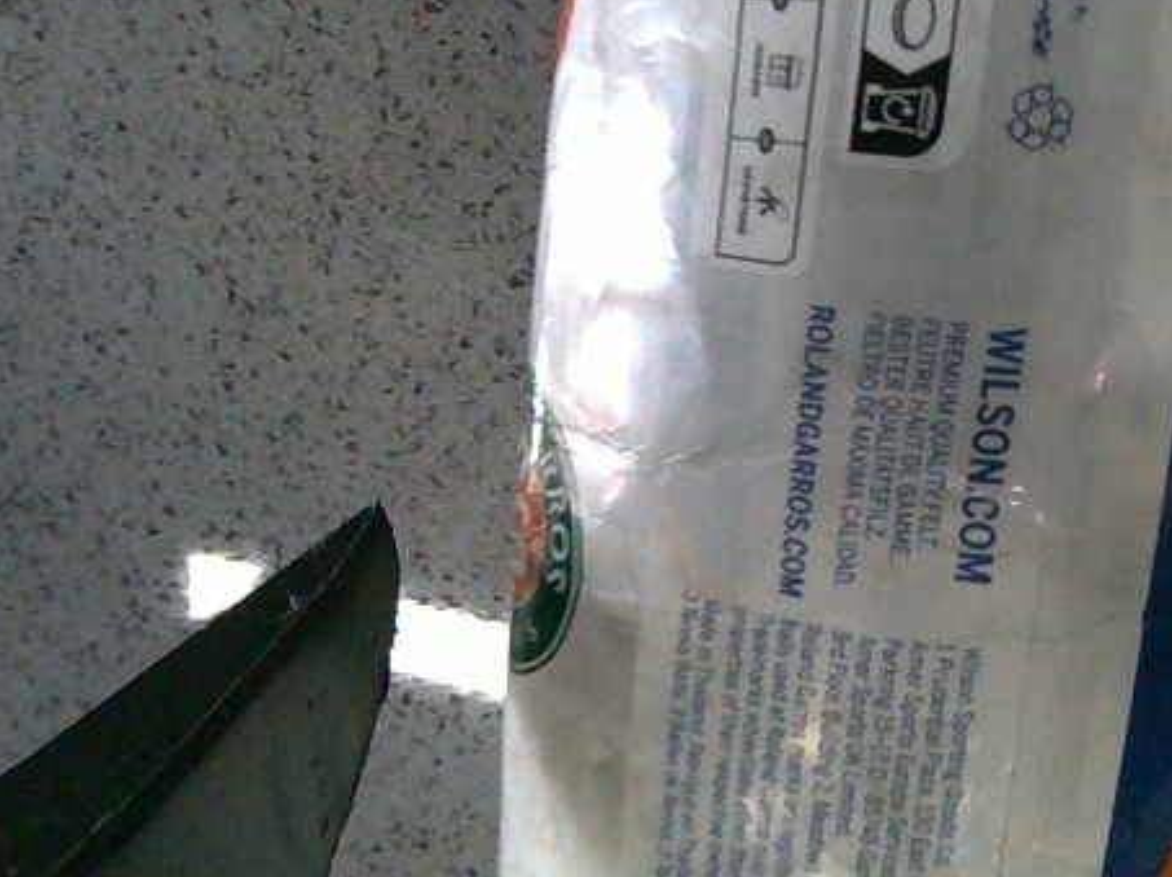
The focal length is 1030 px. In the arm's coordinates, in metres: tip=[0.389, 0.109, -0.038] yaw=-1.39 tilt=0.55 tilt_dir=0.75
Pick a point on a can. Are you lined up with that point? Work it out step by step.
Can: pixel (930, 303)
Going straight down, the gripper lands at: (803, 543)
Gap right in the image ≈ 0.014 m
Gap up in the image ≈ 0.025 m
Image right, in the arm's axes = (cos(yaw), sin(yaw)) = (cos(-1.39), sin(-1.39)) = (0.180, -0.984)
Image up, in the arm's axes = (-sin(yaw), cos(yaw)) = (0.984, 0.180)
Move = gap right × image right + gap up × image up = 0.014 × (0.180, -0.984) + 0.025 × (0.984, 0.180) = (0.027, -0.009) m
Goal = tip + move = (0.389, 0.109) + (0.027, -0.009) = (0.416, 0.100) m
Distance to move = √(0.027² + (-0.009)²) = 0.028 m
Lined up (within 0.02 m)? 0.028 ≥ 0.02, so no
